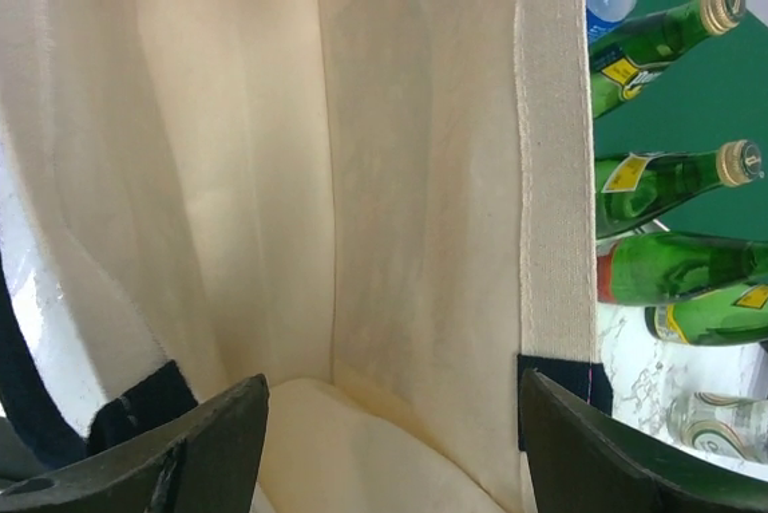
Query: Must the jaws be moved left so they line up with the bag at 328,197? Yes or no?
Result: Yes
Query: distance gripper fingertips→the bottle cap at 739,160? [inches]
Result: 12.4
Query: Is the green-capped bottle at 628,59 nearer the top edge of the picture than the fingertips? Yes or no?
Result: Yes
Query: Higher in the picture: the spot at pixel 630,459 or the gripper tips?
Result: The gripper tips
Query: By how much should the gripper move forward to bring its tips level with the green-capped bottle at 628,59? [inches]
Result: 12.2
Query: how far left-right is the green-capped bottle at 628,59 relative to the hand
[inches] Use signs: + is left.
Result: -6.7
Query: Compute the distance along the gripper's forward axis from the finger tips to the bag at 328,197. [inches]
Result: 9.5
